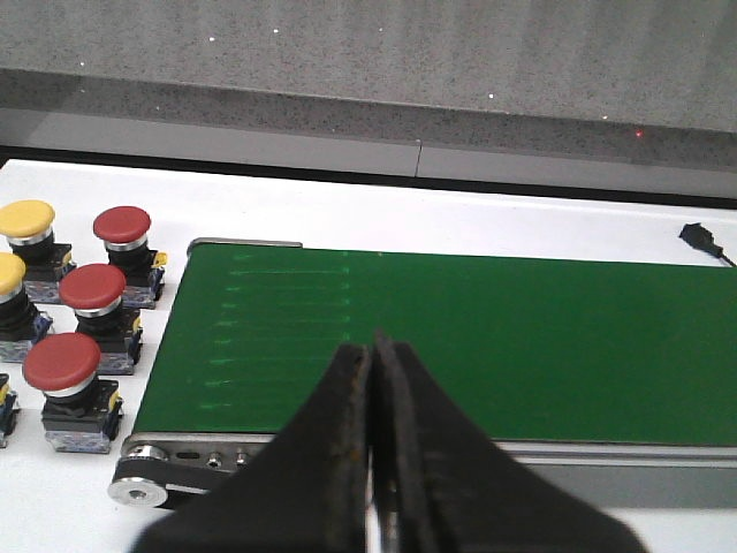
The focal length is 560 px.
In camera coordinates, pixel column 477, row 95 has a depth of 56 cm.
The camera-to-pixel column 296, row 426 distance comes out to 8 cm.
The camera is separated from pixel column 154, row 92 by 53 cm.
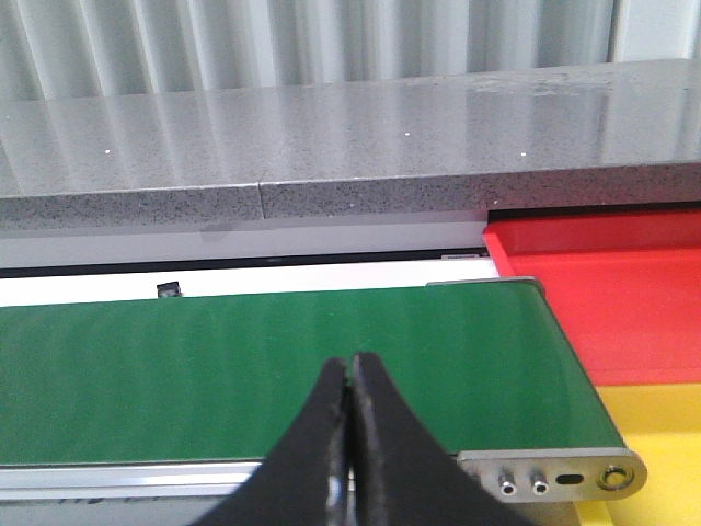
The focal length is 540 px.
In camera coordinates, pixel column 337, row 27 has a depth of 106 cm.
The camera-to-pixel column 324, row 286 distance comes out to 53 cm.
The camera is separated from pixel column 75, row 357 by 33 cm.
